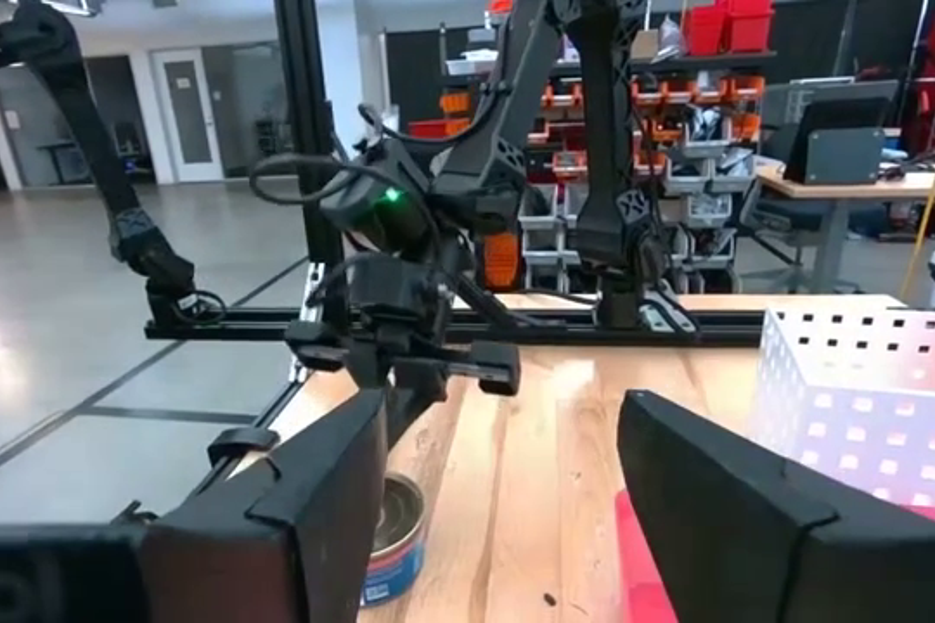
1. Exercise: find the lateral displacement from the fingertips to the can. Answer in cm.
4.2 centimetres left
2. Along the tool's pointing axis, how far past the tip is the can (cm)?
17.1 centimetres
